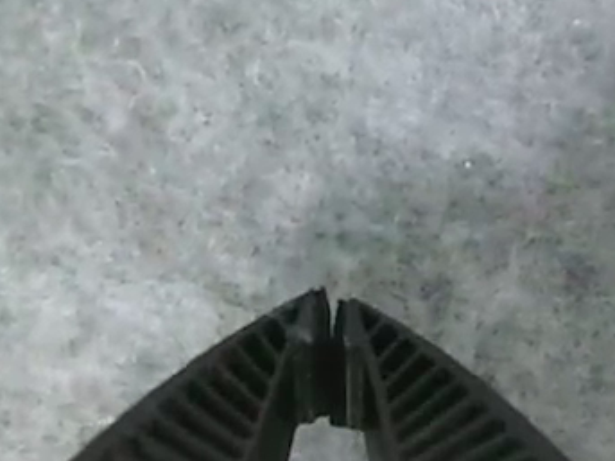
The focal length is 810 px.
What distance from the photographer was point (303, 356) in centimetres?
11.3

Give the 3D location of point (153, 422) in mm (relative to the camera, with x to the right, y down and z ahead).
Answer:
(-18, 22, 97)

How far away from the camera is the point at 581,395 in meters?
0.128

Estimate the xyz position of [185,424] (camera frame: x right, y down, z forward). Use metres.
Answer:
(-0.014, 0.023, 0.099)

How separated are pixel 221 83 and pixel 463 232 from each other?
4.5 cm

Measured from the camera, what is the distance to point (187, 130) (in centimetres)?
12.9

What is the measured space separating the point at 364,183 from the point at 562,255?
3.3cm

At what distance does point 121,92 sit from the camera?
12.9cm

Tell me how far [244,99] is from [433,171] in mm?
32

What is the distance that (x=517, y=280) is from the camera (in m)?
0.127

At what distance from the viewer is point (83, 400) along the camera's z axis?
0.133 meters

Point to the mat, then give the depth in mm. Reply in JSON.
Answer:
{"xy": [606, 27], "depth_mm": 123}

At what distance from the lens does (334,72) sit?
4.99 inches

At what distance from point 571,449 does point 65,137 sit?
94mm

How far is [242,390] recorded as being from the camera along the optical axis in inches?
4.11
